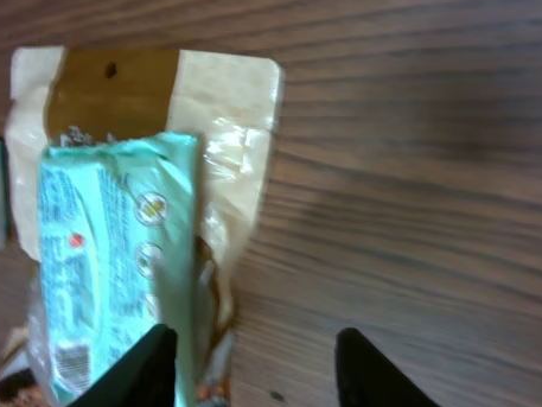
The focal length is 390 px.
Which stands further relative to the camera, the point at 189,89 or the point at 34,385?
the point at 34,385

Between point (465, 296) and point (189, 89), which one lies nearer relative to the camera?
point (465, 296)

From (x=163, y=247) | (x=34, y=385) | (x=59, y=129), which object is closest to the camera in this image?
(x=163, y=247)

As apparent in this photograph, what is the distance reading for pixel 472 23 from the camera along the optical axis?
12.4cm

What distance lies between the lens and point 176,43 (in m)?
0.17

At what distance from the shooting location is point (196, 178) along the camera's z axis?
16.1 centimetres

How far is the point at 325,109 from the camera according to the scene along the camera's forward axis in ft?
0.49

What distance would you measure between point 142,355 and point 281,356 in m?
0.12

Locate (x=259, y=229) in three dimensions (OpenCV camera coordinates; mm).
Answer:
(-5, 12, 175)

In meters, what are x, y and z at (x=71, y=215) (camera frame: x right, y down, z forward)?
(-0.083, 0.005, 0.159)

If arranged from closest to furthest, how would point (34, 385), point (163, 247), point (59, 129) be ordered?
point (163, 247) → point (59, 129) → point (34, 385)

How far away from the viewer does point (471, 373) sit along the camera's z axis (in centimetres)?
15.1

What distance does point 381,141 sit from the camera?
5.69 inches

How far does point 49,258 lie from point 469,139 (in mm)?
174

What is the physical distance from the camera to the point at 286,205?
0.17m

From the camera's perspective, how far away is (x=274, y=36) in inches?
5.96

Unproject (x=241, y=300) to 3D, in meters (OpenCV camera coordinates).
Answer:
(-0.015, 0.048, 0.189)

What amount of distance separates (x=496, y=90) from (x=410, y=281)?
7.5cm

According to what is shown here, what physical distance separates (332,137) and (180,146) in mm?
61

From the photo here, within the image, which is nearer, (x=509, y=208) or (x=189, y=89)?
(x=509, y=208)

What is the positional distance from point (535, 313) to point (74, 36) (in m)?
0.24

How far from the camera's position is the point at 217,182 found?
0.567ft
